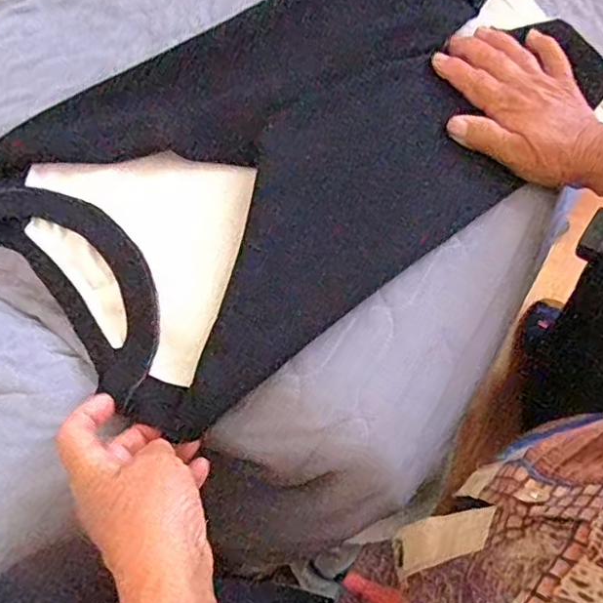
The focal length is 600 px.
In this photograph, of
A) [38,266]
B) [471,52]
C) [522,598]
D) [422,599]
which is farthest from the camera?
[471,52]

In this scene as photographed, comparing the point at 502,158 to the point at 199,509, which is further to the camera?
the point at 502,158

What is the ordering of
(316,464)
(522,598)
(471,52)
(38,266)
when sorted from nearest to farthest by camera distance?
(522,598), (316,464), (38,266), (471,52)

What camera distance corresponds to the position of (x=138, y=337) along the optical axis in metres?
0.399

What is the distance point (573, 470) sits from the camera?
0.908 ft

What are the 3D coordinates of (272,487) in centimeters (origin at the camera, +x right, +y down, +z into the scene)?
(-1.9, 12.6, 40.2)

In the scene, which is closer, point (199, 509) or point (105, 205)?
point (199, 509)

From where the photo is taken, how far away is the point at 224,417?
39.0 centimetres

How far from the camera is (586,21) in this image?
1.726ft

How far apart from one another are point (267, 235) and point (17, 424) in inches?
8.02

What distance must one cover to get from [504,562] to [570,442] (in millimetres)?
66

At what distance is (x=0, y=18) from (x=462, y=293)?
43.9cm

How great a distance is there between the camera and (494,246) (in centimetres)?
43.0

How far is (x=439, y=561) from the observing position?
294 mm

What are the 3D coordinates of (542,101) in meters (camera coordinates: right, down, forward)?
(0.176, -0.145, 0.436)

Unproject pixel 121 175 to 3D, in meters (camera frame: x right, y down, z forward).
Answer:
(-0.129, -0.090, 0.433)

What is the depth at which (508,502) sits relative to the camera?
27.8 cm

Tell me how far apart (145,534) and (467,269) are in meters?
0.270

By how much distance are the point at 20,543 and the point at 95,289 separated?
0.543ft

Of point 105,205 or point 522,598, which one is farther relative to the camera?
point 105,205

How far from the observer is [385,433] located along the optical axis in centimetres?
38.1

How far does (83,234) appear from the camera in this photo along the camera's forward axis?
1.383 feet

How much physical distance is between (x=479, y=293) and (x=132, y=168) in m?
0.263
